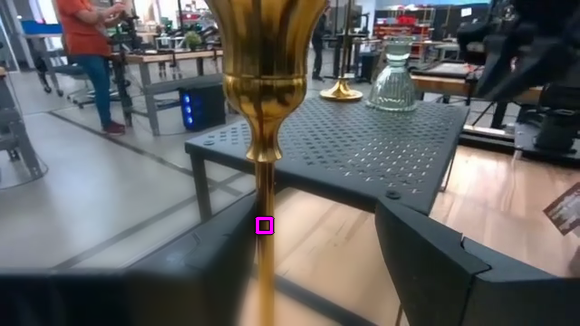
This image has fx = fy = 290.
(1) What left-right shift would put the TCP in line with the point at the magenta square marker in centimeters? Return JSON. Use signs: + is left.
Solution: {"left_cm": 1.9}
